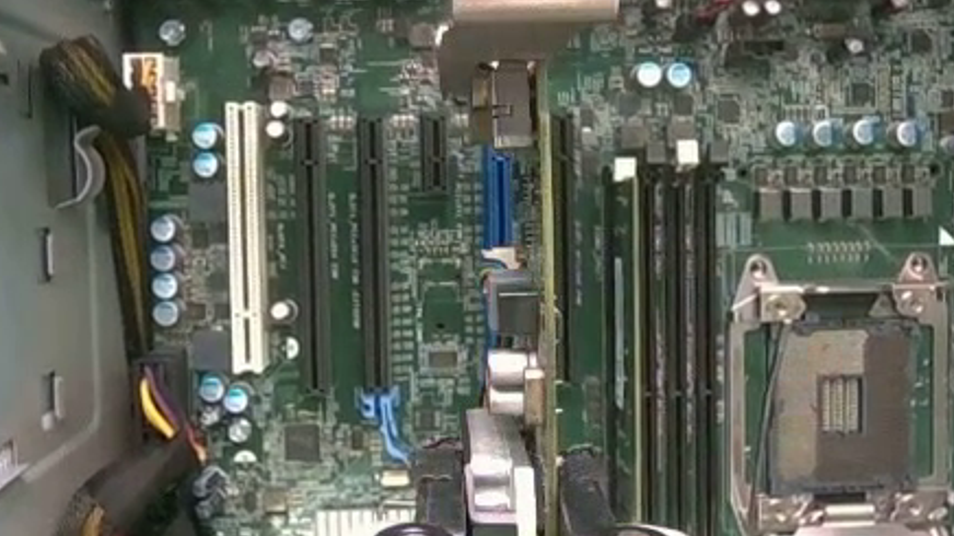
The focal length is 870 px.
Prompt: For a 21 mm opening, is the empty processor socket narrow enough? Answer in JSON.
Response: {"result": false}

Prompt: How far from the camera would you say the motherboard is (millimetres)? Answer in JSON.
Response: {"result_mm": 286}

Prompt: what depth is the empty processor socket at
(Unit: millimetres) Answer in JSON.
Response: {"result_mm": 291}

